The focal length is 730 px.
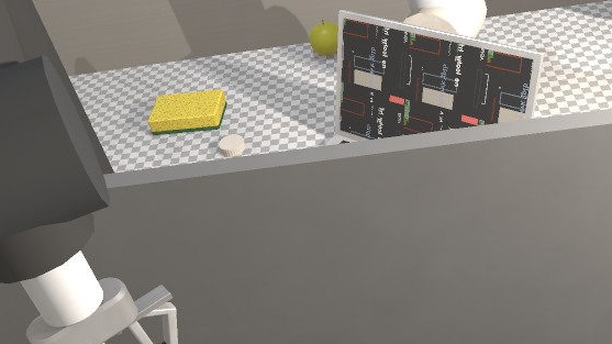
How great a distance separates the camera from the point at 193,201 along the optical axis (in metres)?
0.654

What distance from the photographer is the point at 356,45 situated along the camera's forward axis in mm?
1043

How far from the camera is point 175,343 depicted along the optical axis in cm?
63.0

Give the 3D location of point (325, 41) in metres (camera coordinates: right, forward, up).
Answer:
(0.035, 1.287, 0.228)

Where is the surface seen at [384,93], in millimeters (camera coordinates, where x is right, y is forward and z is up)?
(111, 1039, 111)

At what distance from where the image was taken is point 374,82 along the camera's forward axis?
3.426 ft

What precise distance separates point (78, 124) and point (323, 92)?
73.7 centimetres

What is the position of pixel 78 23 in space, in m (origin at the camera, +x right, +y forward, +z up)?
(-0.514, 1.728, 0.336)

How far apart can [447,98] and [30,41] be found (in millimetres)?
515

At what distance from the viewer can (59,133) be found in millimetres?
457

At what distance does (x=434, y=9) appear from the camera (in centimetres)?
104.6

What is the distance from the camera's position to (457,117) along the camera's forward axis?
0.972m

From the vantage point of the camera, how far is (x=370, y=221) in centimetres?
66.3

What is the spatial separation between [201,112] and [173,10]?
0.573 meters

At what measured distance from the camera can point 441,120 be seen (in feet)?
3.251
